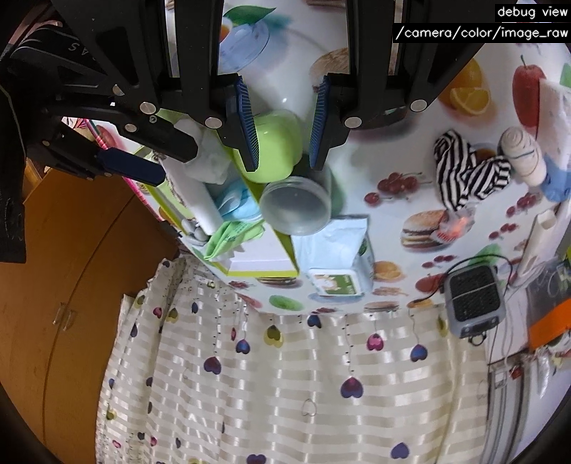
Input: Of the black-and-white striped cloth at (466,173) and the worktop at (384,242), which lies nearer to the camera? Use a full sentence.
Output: Of the black-and-white striped cloth at (466,173) and the worktop at (384,242), the lower depth value goes to the black-and-white striped cloth.
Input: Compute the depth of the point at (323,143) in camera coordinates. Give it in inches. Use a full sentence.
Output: From where the picture was taken, the point at (323,143) is about 3.7 in away.
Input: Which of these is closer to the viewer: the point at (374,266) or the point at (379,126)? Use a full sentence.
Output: The point at (374,266) and the point at (379,126) differ in depth, and the closer of them is the point at (379,126).
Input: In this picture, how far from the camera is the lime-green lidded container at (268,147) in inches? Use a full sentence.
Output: The lime-green lidded container at (268,147) appears at a camera distance of 6.5 in.
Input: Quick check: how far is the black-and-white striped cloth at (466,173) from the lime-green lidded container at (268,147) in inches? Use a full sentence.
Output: The estimated distance from the lime-green lidded container at (268,147) to the black-and-white striped cloth at (466,173) is 8.2 in.
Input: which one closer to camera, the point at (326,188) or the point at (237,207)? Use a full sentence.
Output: When the point at (326,188) and the point at (237,207) are compared by distance to the camera, the closer is the point at (326,188).
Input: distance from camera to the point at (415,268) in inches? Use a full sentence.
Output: The depth of the point at (415,268) is 13.5 in.
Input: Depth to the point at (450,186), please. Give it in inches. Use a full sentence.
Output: The distance between the lens and the point at (450,186) is 6.9 in.
